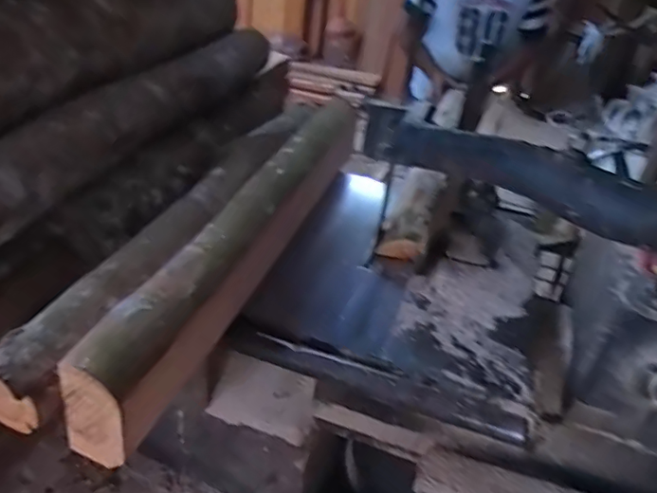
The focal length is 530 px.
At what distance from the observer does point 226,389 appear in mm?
1289

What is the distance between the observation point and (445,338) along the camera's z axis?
39.67 inches

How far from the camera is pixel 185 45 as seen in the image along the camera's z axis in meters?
1.316

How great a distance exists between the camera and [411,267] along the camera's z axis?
3.810 ft

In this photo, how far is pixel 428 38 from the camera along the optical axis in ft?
6.520

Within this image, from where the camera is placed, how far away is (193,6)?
130.9 cm

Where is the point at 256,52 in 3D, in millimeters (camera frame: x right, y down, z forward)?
(-208, -559, 1527)

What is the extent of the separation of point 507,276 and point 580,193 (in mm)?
568

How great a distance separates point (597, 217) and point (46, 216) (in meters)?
0.856

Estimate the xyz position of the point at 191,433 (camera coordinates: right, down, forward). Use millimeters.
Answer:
(-370, 505, 1427)

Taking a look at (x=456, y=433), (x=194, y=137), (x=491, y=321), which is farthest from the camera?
(x=194, y=137)

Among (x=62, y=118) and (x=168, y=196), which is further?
(x=168, y=196)

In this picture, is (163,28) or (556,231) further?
(556,231)

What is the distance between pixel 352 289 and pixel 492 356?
0.304m

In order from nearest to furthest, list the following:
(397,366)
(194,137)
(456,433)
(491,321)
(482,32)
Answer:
(397,366), (491,321), (456,433), (194,137), (482,32)

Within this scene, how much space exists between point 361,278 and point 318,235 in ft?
0.807

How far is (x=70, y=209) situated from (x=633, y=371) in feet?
3.347

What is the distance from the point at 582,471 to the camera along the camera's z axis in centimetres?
104.5

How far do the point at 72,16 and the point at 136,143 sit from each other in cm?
25.5

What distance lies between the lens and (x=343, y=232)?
4.007 ft

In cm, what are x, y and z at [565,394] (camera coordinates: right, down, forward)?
(47.6, 29.8, 106.4)

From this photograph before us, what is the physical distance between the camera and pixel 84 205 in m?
0.985

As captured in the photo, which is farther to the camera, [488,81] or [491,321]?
[488,81]
